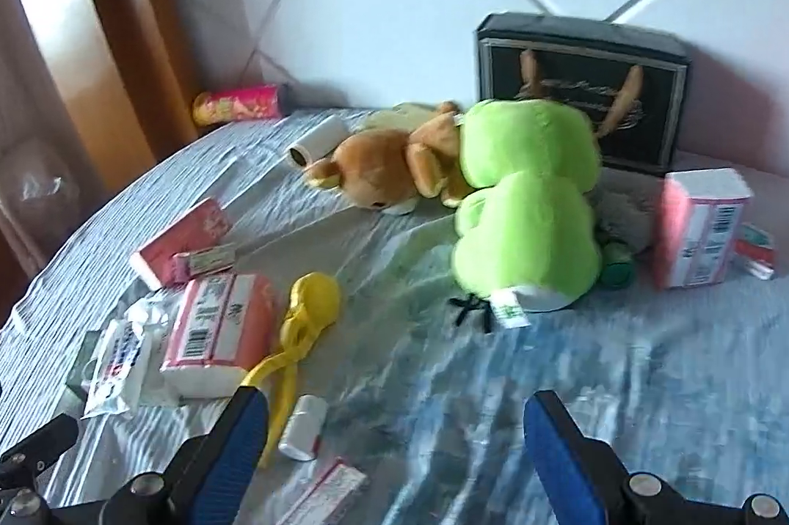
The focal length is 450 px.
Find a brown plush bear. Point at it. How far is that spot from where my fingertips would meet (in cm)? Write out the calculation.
Where the fingertips would meet: pixel (395, 402), depth ≈ 12.9 cm
Brown plush bear: pixel (378, 166), depth ≈ 47.6 cm
Ahead = object depth − fingertip depth = 47.6 − 12.9 = 34.7 cm
Right of the fingertips ≈ -1.6 cm
Down from the fingertips ≈ -15.6 cm
Straight-line distance = √(ahead² + right² + down²) = √(34.7² + (-1.6)² + (-15.6)²) = 38.1 cm
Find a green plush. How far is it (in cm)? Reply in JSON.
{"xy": [529, 153], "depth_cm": 37.6}
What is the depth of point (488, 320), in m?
0.415
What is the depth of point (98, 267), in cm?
57.2
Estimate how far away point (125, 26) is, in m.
0.690
